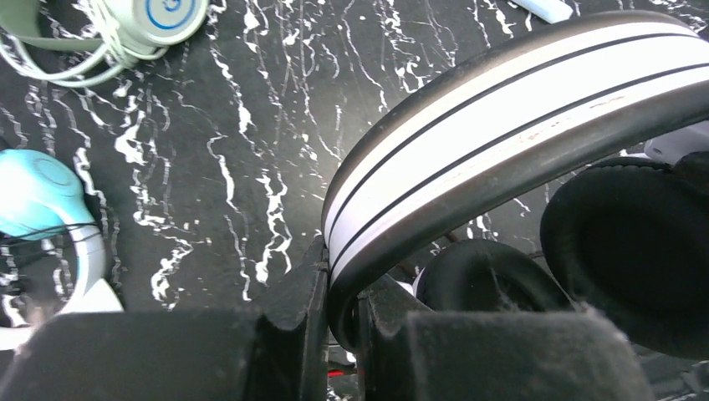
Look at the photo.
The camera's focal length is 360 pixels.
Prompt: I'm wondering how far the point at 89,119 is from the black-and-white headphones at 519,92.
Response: 0.443 metres

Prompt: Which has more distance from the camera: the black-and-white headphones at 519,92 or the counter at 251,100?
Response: The counter

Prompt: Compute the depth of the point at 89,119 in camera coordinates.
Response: 0.384 metres

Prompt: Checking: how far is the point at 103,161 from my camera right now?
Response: 0.380 metres

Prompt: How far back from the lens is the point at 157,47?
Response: 0.367 metres

